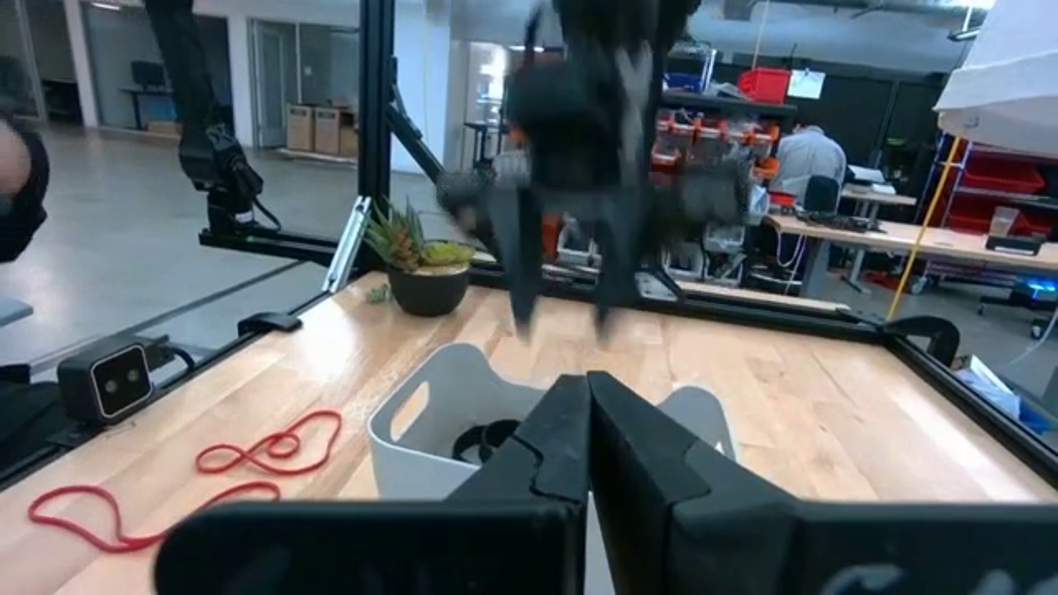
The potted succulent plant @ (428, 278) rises 3.9 in from the work surface.
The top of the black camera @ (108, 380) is 2.1 in above the work surface.
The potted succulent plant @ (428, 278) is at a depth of 24.0 in.
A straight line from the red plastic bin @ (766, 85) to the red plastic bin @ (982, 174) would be 99.6 in long.
